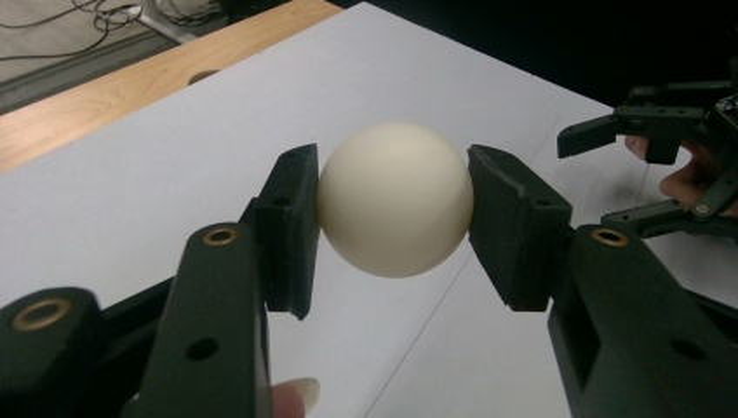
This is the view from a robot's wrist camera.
Order point (30, 136) and point (550, 60) by distance to the camera: which is closest?
Point (30, 136)

What's the length of the vector from point (470, 333) to point (72, 60)?
1.868 meters

Depth estimate for point (100, 258), please.
0.234 meters

What's the camera's distance to point (389, 352)?
0.219 meters

Relative to the camera, is point (300, 40) farther off than point (470, 333)? Answer yes or no.
Yes

If I'm looking through this camera, how far away is point (72, 60)?
1.475 meters

